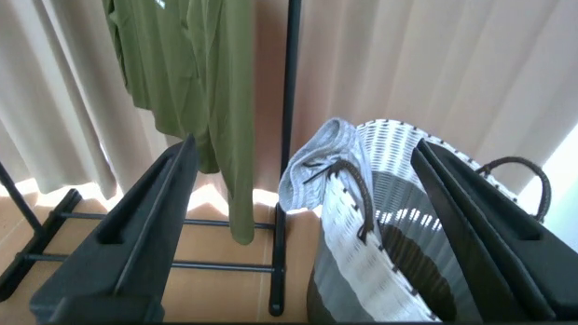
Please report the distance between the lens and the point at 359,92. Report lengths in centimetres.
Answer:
I'd estimate 80.6 centimetres.
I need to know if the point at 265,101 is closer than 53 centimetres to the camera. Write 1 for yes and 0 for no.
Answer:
0
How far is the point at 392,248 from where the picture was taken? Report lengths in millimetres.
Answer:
The camera is 883 millimetres from the point at 392,248.
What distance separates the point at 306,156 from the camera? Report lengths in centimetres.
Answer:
Estimated at 53.6 centimetres.
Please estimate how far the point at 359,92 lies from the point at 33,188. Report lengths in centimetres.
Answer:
Roughly 109.9 centimetres in a straight line.
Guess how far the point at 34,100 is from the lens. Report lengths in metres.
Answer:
Estimated at 0.746 metres.
